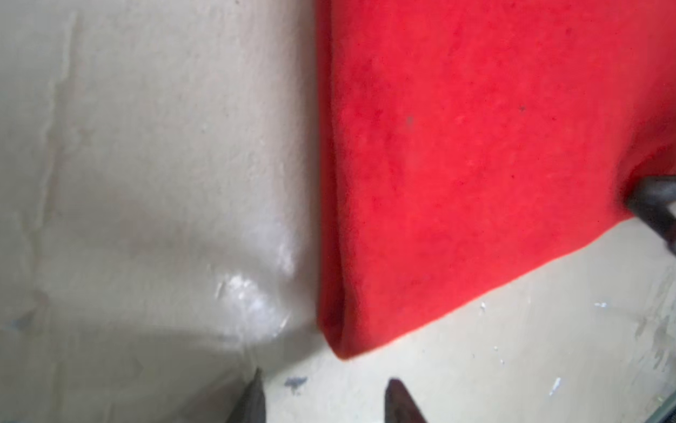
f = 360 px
Of point 406,349 and point 579,325, the camera is farther from point 579,325.
Seen from the camera, point 601,265 lies at a depth of 0.202m.
The camera is separated from point 478,418 by 0.171m.
